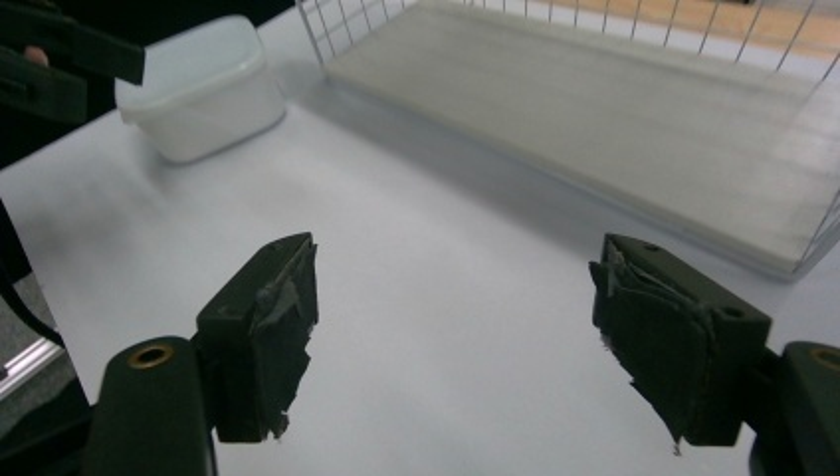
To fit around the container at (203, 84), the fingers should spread 12.0 centimeters.
